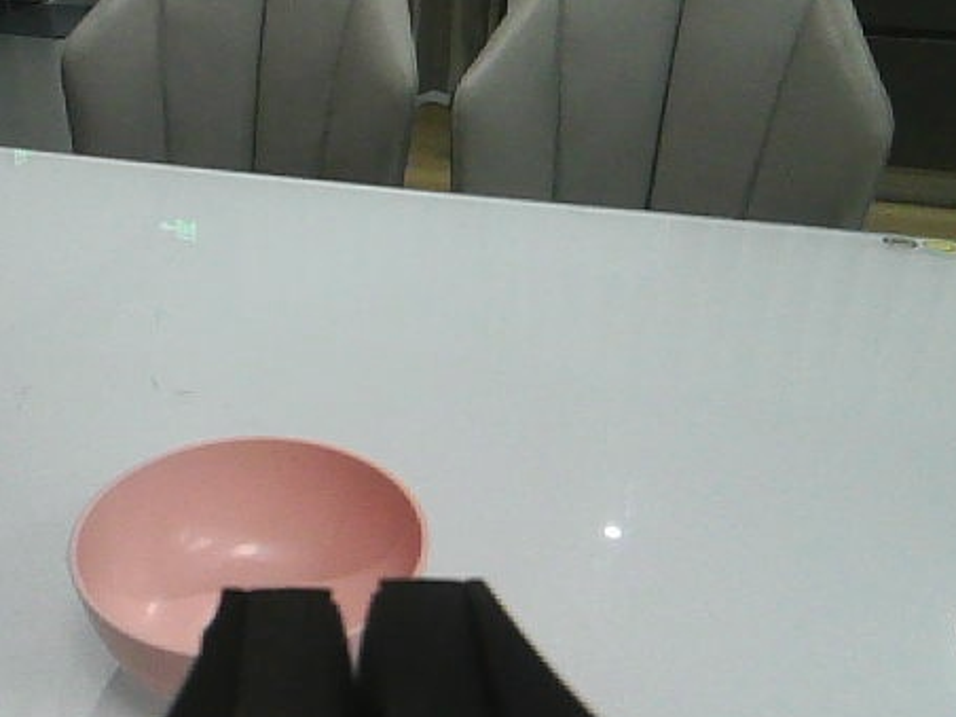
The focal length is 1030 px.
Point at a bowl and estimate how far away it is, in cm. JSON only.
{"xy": [248, 512], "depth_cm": 44.7}
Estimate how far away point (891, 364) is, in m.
0.628
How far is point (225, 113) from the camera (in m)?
1.360
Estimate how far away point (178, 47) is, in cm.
133.4
